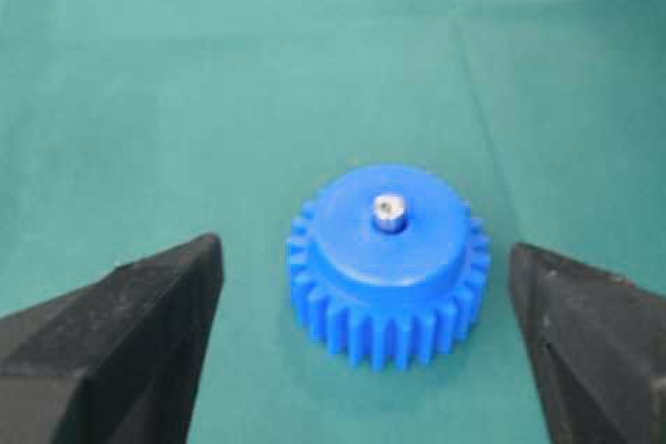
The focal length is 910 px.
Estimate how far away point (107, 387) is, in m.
0.101
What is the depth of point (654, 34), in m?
0.489
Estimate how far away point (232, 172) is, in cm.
41.8
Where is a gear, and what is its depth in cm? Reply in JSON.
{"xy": [388, 253], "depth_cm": 33.8}
